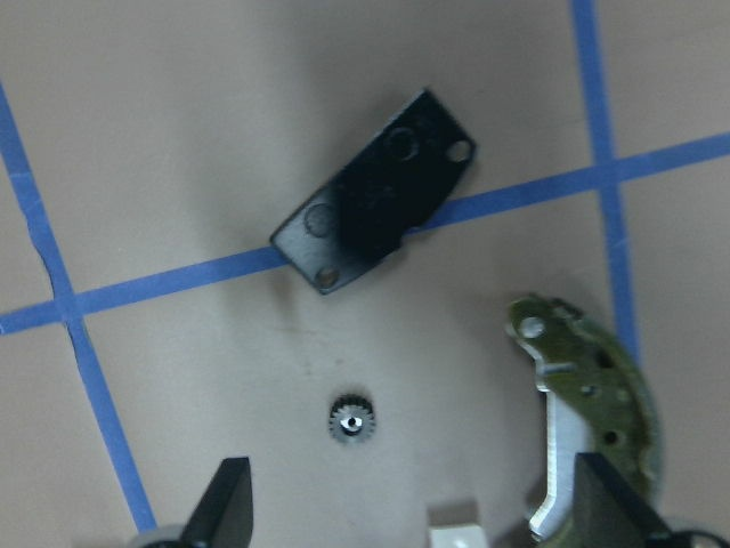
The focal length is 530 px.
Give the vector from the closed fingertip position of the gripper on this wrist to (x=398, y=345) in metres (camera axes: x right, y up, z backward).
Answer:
(0.001, 0.027, -0.068)

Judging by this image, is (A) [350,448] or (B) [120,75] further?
(A) [350,448]

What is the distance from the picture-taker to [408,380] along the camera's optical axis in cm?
23.2

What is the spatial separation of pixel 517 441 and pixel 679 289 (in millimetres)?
97

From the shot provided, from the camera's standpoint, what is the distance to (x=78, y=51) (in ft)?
0.648

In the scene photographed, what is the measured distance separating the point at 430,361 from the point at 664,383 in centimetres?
10.7

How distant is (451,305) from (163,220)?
0.406 feet

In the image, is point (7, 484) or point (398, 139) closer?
point (398, 139)

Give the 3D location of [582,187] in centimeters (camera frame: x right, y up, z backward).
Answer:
(8.8, 3.5, -21.8)

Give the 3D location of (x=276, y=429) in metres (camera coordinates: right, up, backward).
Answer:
(-0.041, -0.069, -0.233)

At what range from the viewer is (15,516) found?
0.233m

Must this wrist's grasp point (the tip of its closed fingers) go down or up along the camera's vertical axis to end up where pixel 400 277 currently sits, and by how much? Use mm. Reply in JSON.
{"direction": "up", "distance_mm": 56}

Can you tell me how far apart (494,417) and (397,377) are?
0.048 m

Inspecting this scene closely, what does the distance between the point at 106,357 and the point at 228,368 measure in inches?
2.00

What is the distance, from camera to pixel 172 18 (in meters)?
0.198

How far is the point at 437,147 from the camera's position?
0.661 feet

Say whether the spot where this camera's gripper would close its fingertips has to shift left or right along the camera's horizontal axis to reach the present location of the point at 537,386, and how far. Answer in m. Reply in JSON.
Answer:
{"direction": "right", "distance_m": 0.059}

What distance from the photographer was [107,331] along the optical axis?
220 millimetres

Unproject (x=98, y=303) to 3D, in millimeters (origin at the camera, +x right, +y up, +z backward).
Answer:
(-112, -12, -217)

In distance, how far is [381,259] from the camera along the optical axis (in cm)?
21.2

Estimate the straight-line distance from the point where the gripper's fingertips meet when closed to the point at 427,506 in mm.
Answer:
98

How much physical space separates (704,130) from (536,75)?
0.243ft

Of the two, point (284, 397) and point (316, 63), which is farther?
point (284, 397)

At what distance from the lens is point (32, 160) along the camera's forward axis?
204mm

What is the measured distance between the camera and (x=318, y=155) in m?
0.211
